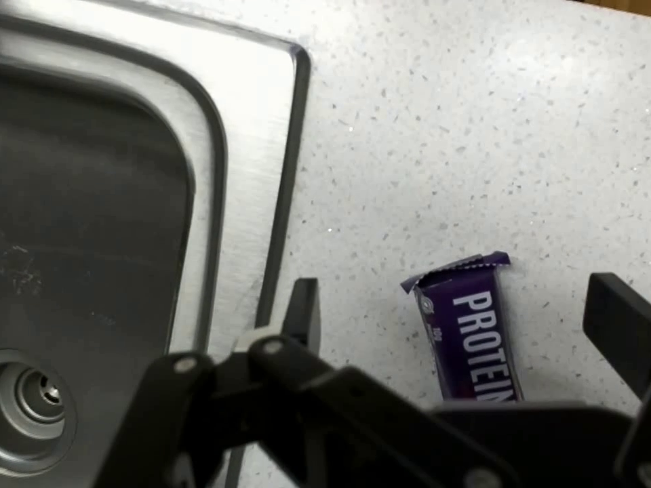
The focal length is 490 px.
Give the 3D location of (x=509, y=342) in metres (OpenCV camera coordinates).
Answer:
(0.091, 0.049, 0.238)

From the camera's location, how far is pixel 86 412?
44.0 centimetres

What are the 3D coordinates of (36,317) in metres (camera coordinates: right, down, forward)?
(-0.238, 0.061, 0.428)

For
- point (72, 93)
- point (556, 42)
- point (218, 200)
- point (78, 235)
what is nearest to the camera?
point (556, 42)

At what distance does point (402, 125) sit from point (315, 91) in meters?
0.044

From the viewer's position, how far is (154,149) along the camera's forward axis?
38.1cm

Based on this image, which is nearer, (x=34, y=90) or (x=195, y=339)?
(x=195, y=339)

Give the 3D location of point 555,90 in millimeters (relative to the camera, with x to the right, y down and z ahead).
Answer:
(104, -69, 216)

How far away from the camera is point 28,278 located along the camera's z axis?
0.421 metres

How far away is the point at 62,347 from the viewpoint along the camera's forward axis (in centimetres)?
43.0

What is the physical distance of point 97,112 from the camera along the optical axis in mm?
378

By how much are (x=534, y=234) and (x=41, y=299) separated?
15.26 inches

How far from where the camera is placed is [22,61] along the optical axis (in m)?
0.257

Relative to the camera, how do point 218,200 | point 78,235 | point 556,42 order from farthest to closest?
point 78,235 → point 218,200 → point 556,42

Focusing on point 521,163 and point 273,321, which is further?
point 273,321

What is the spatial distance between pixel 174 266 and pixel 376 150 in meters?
0.224

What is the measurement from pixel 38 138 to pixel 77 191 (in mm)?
48

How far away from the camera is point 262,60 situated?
0.758 feet

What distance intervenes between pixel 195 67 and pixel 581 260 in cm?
20.4

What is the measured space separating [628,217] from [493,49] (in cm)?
9.9

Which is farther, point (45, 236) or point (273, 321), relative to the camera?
point (45, 236)

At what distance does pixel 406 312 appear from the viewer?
0.801 ft

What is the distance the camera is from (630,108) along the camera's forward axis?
0.697 ft
